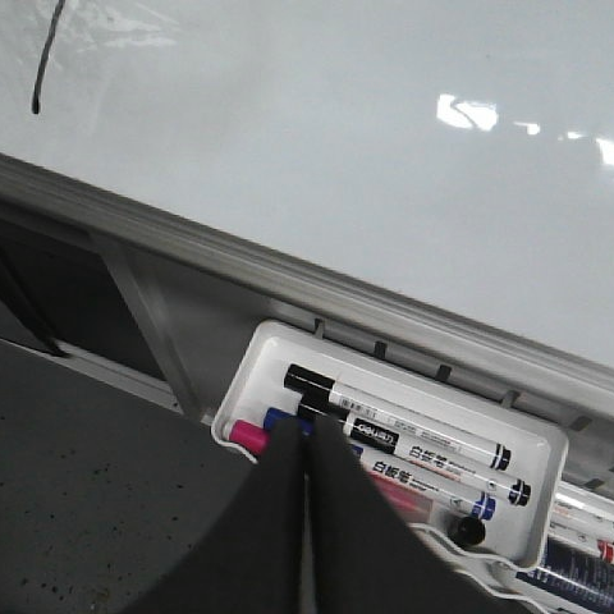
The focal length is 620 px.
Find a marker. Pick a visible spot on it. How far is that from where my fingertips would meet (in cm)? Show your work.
Where the fingertips would meet: at (310, 463), depth ≈ 11.7 cm
Marker: at (346, 399), depth ≈ 39.0 cm
Forward = object depth - fingertip depth = 39.0 - 11.7 = 27.3 cm
Right of the fingertips ≈ 2.4 cm
Down from the fingertips ≈ 3.4 cm
Straight-line distance = √(forward² + right² + down²) = √(27.3² + 2.4² + 3.4²) = 27.6 cm
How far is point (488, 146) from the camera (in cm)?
22.2
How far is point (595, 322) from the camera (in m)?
0.23
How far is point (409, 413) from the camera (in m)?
0.39
